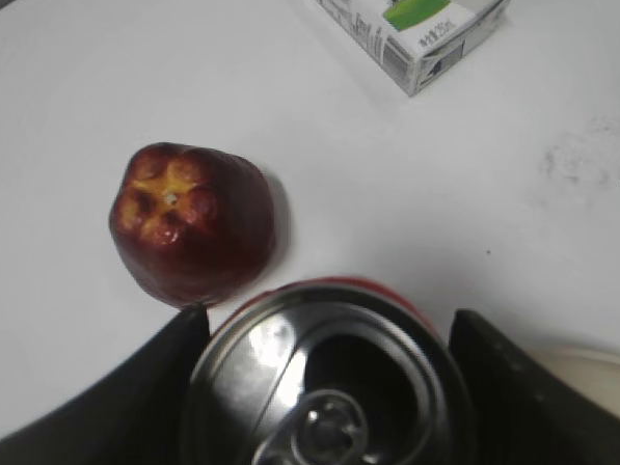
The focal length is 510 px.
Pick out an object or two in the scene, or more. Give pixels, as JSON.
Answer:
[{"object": "silver lid", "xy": [327, 385]}]

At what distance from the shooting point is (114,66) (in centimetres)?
29.6

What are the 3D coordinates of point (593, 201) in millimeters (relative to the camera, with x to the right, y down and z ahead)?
(153, -17, 275)

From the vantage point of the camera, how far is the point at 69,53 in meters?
0.299

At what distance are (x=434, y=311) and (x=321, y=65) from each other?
0.156 m

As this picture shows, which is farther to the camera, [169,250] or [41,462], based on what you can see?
[169,250]

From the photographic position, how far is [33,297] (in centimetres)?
26.6

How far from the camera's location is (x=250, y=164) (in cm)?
26.3

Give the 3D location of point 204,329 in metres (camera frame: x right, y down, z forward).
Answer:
(-0.023, 0.021, 0.112)

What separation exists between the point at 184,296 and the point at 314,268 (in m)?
0.069

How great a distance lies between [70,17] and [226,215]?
182mm

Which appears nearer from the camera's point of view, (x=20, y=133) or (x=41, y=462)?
(x=41, y=462)

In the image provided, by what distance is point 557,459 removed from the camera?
70mm

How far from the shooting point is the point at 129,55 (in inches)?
11.69

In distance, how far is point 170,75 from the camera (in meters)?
0.295

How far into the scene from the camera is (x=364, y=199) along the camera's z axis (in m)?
0.279

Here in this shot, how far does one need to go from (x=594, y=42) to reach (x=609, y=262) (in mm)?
133

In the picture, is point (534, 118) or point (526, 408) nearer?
point (526, 408)
